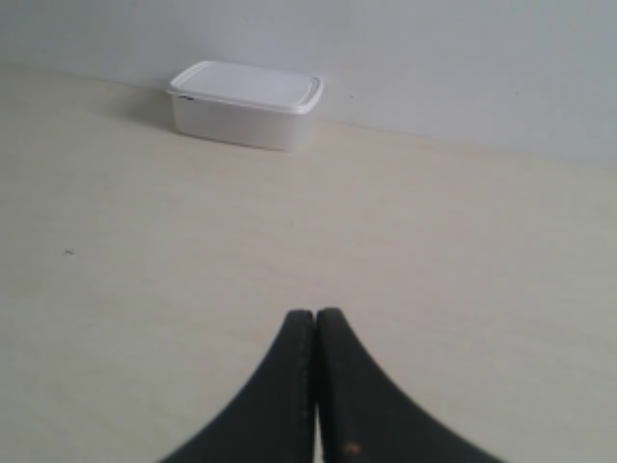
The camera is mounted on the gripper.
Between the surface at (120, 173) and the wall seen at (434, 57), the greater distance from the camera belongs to the wall seen at (434, 57).
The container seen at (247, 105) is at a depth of 588 millimetres.
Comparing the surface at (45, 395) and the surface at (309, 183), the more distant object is the surface at (309, 183).
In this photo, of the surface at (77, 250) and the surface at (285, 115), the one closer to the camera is the surface at (77, 250).
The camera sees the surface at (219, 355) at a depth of 341 millimetres.
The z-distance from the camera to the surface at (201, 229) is 463 millimetres.
